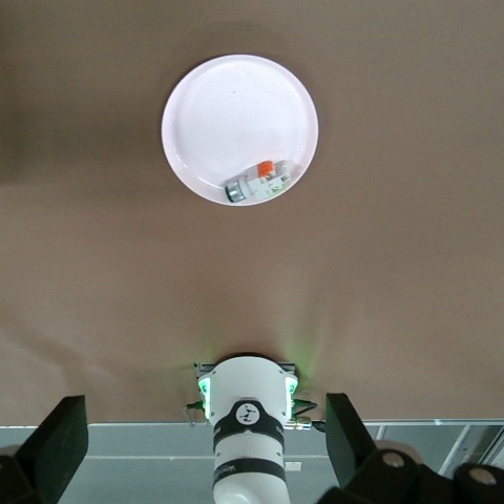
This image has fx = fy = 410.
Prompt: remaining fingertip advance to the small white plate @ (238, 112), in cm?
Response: Looks like 33.7 cm.

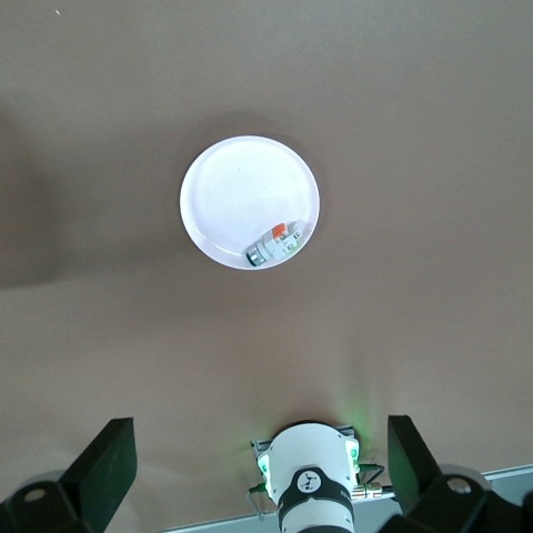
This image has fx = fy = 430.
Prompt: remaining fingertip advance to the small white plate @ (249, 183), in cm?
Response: Looks like 42.5 cm.

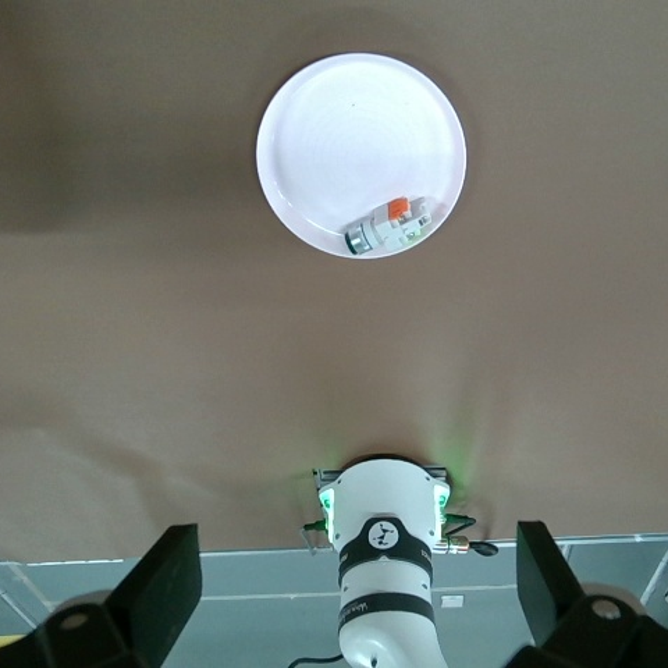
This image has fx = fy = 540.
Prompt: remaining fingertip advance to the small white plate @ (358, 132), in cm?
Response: Looks like 33.1 cm.

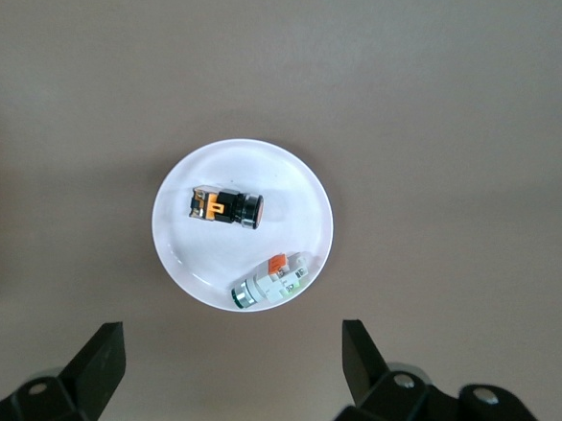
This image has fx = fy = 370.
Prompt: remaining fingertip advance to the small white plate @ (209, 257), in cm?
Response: Looks like 23.5 cm.

